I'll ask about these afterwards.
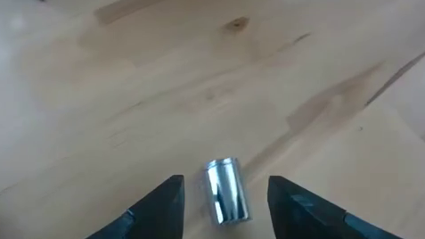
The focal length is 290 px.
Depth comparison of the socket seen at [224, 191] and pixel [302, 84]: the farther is pixel [302, 84].
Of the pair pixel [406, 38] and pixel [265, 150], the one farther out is pixel [406, 38].
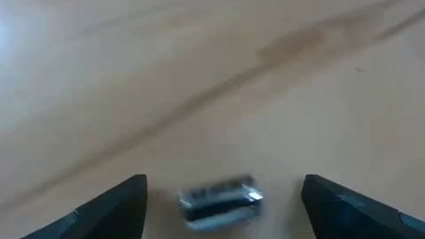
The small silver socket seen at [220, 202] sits 101 mm from the camera.
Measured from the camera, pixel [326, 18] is 135 mm away.
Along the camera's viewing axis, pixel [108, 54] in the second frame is 125 mm out.
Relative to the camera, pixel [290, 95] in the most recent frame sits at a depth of 122 mm.
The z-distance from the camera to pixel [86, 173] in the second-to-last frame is 118 mm.
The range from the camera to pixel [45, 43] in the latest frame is 126 mm.
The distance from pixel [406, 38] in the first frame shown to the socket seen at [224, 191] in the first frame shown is 174 mm.
